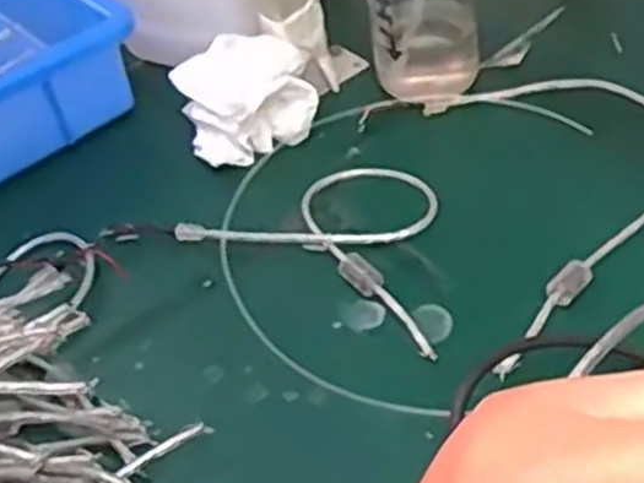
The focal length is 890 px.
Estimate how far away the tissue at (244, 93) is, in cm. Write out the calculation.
Opposite edges: (174, 87), (315, 88)
True size: about 9.5 cm
Size in pixels = sqrt((315 - 174)^2 + (88 - 87)^2) = 141 px
Distance from the camera = focal length * true size / size in pixels = 890 * 9.5 / 141 = 60.0 cm
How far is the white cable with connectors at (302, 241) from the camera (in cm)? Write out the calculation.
Opposite edges: (102, 236), (434, 357)
True size: about 21.6 cm
Size in pixels = sqrt((434 - 102)^2 + (357 - 236)^2) = 353 px
Distance from the camera = focal length * true size / size in pixels = 890 * 21.6 / 353 = 54.5 cm
